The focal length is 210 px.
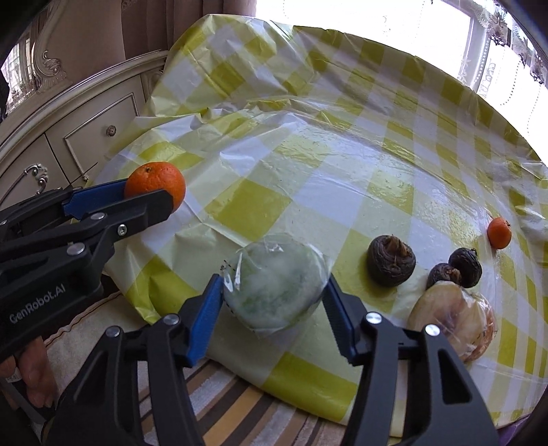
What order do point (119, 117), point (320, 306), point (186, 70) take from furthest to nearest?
1. point (119, 117)
2. point (186, 70)
3. point (320, 306)

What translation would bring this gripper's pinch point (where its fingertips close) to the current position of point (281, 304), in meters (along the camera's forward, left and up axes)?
(-0.031, -0.003, -0.002)

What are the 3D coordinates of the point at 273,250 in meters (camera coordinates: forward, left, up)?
(0.118, 0.000, -0.014)

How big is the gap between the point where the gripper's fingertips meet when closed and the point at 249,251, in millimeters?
27

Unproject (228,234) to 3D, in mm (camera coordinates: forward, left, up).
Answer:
(163, 35, -7)

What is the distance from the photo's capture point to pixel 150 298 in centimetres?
12.8

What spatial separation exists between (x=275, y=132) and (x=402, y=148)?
20.8cm

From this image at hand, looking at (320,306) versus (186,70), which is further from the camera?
(186,70)

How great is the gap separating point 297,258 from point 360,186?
13.8 centimetres

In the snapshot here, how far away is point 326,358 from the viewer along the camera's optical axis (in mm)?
112

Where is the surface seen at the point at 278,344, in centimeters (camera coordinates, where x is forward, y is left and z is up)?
(11.7, -0.4, -7.4)

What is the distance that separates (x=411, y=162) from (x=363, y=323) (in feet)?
0.93

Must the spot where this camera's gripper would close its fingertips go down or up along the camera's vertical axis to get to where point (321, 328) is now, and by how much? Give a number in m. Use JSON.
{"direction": "down", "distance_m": 0.030}

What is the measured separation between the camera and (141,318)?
0.415 feet

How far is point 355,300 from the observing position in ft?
0.29

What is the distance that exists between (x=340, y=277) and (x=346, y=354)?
0.276ft

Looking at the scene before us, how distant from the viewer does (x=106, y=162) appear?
0.21 m

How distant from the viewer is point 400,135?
1.020 feet

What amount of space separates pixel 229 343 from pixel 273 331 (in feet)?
0.13

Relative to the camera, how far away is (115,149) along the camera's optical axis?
0.716 ft

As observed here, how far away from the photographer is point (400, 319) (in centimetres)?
12.5

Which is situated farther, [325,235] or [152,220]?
[325,235]

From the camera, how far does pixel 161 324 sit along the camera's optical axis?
0.07 m

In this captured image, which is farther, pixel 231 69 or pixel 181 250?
pixel 231 69

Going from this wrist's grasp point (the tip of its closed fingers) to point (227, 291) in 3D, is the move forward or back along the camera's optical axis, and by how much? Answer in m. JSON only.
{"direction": "back", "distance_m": 0.021}

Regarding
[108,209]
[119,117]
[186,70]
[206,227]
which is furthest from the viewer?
[119,117]
